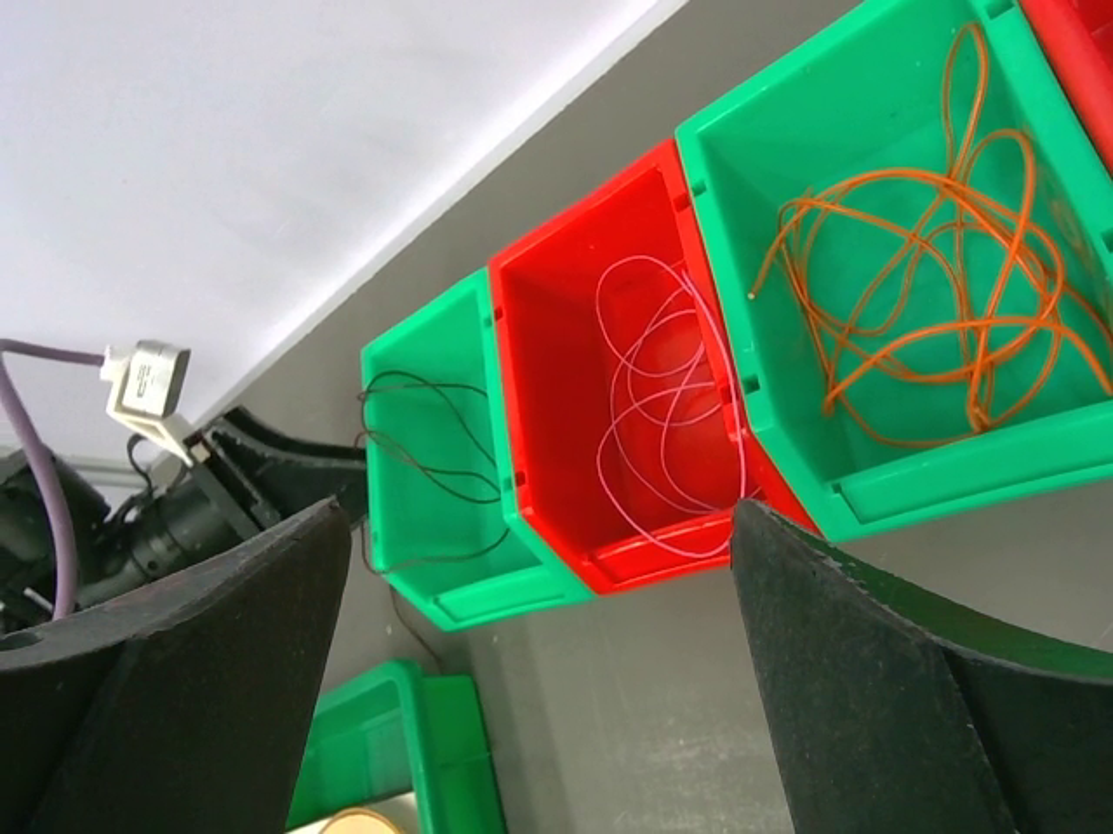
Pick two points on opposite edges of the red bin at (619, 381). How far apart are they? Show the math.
Real size ≈ 18.3 cm
Opposite edges: (557, 216), (686, 573)
Size in pixels = √((686 - 557)² + (573 - 216)²) = 380 px
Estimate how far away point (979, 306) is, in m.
0.277
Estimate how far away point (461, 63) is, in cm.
46.9
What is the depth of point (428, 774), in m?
0.364
